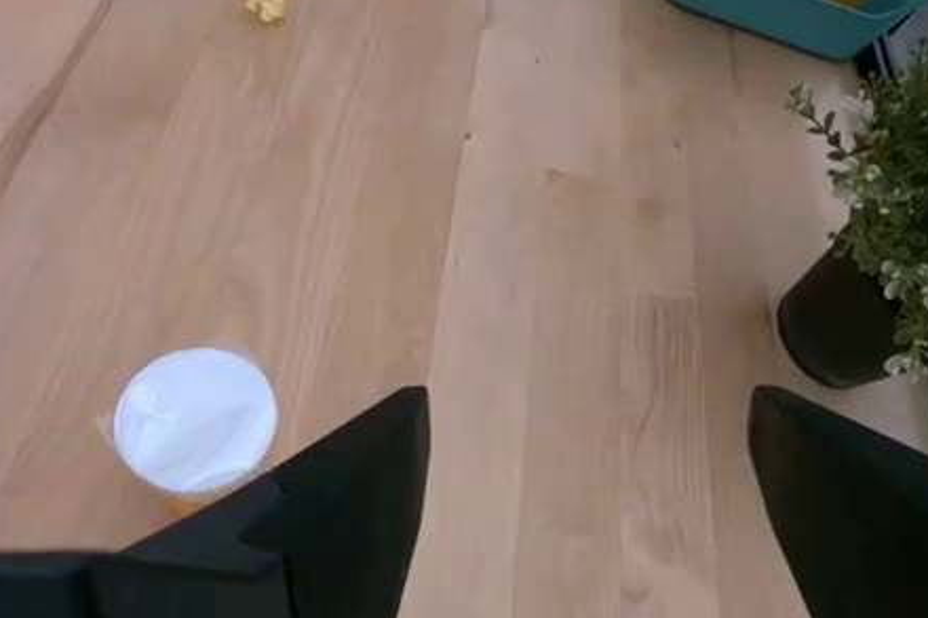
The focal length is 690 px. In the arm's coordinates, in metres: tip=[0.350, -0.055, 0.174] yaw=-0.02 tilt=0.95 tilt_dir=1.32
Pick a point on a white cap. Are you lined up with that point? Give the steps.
White cap: at (192, 427)
Where the gripper would land, going straight down: (400, 585)
Offset right in the image ≈ -0.075 m
Offset up in the image ≈ 0.030 m
Image right, in the arm's axes = (cos(yaw), sin(yaw)) = (cos(-0.02), sin(-0.02)) = (1.000, -0.020)
Image up, in the arm's axes = (-sin(yaw), cos(yaw)) = (0.020, 1.000)
Move = offset right × image right + offset up × image up = -0.075 × (1.000, -0.020) + 0.030 × (0.020, 1.000) = (-0.074, 0.032) m
Goal = tip + move = (0.350, -0.055) + (-0.074, 0.032) = (0.276, -0.023) m
Length of the move = √((-0.074)² + 0.032²) = 0.081 m
Lined up (within 0.02 m)? 0.081 ≥ 0.02, so no
